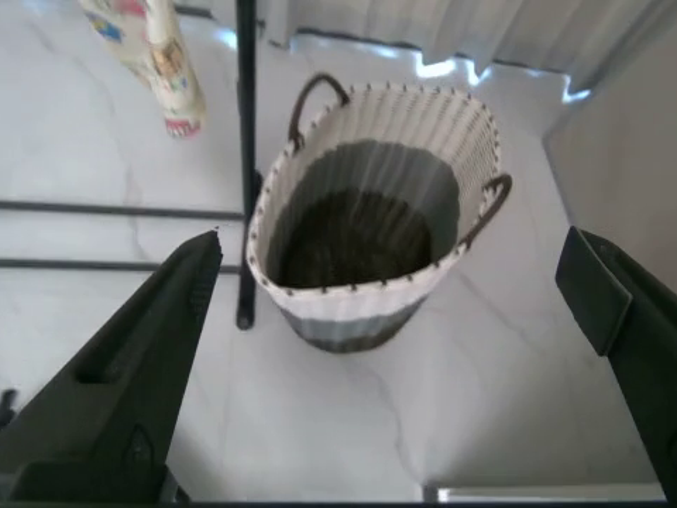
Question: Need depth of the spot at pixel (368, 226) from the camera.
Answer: 110.6 cm

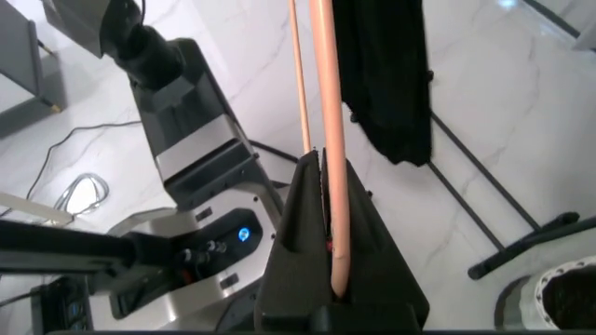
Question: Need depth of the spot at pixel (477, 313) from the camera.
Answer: 92.8 cm

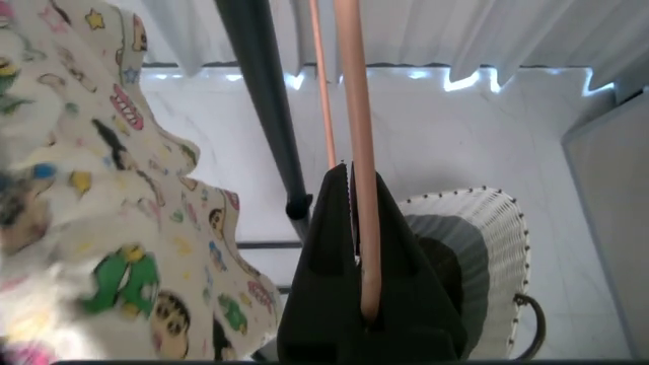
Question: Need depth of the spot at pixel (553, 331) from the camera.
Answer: 98.5 cm

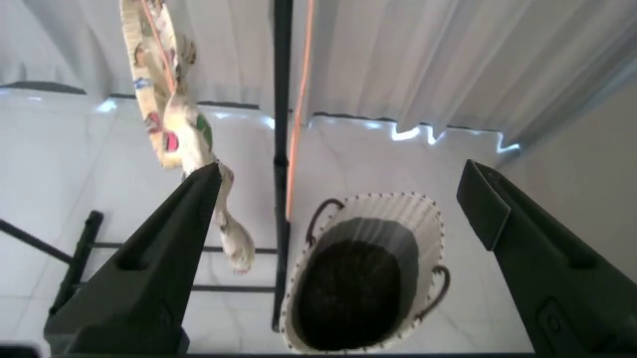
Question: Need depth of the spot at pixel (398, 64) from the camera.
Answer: 128.9 cm

